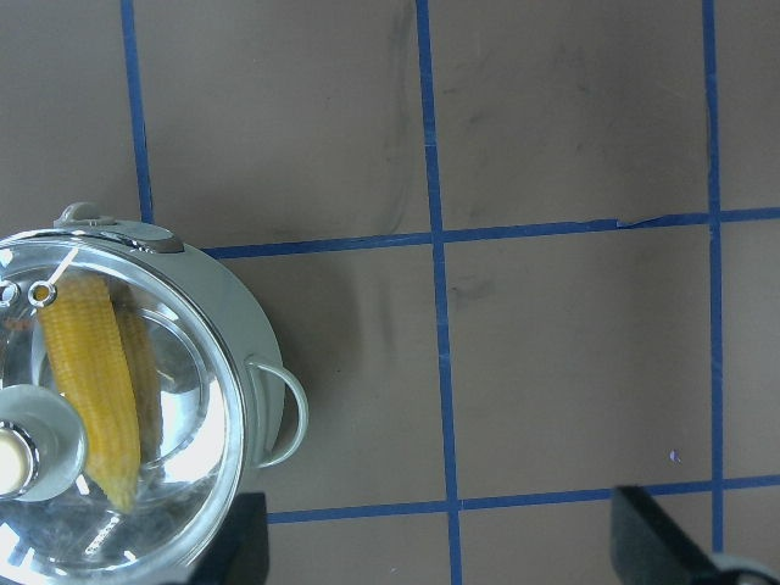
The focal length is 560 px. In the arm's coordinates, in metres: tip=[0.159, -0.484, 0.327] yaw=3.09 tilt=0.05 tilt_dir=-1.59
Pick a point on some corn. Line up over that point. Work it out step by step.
Corn: pixel (88, 360)
Going straight down, the gripper lands at: (409, 343)
Gap right in the picture ≈ -0.224 m
Gap up in the picture ≈ 0.006 m (measured in the arm's xy plane; from this camera angle, the point appears below the landing spot)
Picture right, in the arm's axes = (cos(yaw), sin(yaw)) = (cos(3.09), sin(3.09)) = (-0.999, 0.052)
Picture up, in the arm's axes = (-sin(yaw), cos(yaw)) = (-0.052, -0.999)
Move = gap right × picture right + gap up × picture up = -0.224 × (-0.999, 0.052) + 0.006 × (-0.052, -0.999) = (0.223, -0.018) m
Target = tip + move = (0.159, -0.484) + (0.223, -0.018) = (0.382, -0.502) m
Length of the move = √(0.223² + (-0.018)²) = 0.224 m
Lined up before moving (within 0.02 m)? 0.224 ≥ 0.02, so no
